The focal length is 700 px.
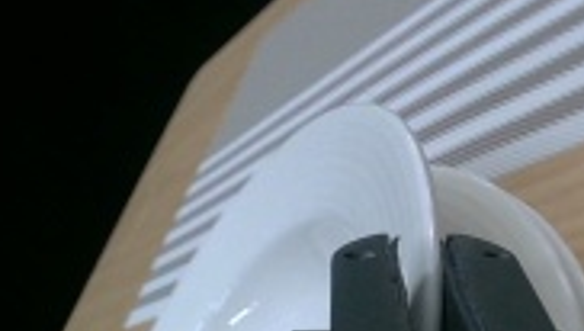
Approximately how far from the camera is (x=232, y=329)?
0.222 m

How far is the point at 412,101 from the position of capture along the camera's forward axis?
12.97 inches

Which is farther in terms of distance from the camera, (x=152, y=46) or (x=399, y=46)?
(x=152, y=46)

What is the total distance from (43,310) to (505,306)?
1.428m

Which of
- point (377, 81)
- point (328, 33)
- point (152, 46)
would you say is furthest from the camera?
point (152, 46)

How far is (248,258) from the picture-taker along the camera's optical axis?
0.714 feet

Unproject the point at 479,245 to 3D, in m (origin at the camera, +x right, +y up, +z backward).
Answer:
(0.028, -0.012, -0.103)

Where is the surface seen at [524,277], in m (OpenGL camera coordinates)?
(0.031, -0.015, -0.089)

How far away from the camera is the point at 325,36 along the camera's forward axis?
499 millimetres

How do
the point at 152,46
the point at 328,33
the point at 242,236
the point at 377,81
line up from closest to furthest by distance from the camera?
the point at 242,236, the point at 377,81, the point at 328,33, the point at 152,46

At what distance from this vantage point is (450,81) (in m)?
0.307

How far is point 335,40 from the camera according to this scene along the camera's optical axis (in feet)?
1.569

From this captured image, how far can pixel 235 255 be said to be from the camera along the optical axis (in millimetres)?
222

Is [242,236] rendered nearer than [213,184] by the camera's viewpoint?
Yes

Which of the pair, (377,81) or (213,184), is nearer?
(377,81)

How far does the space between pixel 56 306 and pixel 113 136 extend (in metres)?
0.365

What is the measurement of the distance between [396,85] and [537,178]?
0.470ft

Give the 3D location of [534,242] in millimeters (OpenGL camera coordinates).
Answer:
(49, -16, -137)

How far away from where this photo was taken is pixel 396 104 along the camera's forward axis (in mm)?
342

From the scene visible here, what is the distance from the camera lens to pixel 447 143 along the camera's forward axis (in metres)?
0.281

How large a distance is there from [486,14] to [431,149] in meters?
0.074

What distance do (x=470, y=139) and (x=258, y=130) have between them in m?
0.256
